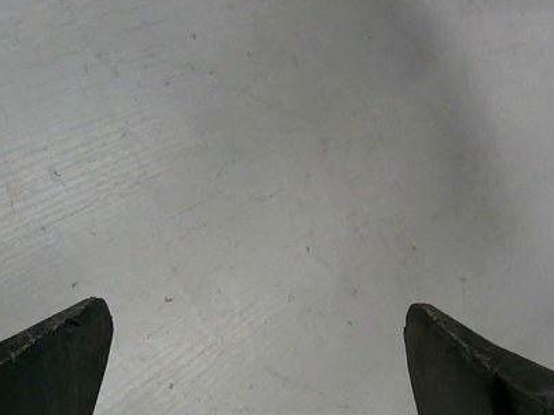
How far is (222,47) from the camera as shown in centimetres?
31.9

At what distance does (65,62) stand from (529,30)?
0.44m

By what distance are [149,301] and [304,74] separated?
0.577 feet

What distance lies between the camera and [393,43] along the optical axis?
1.333 feet

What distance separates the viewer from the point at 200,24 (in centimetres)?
31.4

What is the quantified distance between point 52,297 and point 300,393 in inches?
5.89

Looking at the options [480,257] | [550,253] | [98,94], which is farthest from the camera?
[550,253]

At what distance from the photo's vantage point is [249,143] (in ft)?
1.04

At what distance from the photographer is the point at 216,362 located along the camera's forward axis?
0.28m

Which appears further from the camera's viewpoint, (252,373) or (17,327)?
(252,373)

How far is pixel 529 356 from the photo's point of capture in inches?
17.41

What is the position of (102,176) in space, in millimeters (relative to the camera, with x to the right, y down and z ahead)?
(-85, -15, 266)

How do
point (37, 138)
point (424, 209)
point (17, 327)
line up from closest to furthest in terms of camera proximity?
point (17, 327)
point (37, 138)
point (424, 209)

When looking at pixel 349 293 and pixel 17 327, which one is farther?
pixel 349 293

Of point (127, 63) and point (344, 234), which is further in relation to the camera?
point (344, 234)

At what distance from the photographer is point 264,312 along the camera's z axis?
11.97 inches

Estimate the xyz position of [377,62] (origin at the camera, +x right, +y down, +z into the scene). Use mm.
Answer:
(71, -102, 393)

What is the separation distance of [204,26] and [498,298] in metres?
0.30

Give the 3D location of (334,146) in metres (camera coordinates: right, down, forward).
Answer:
(0.038, -0.039, 0.356)

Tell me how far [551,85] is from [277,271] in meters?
0.38

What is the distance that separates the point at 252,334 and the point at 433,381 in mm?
187

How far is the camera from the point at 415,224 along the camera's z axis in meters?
0.39

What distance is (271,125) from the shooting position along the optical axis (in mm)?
330
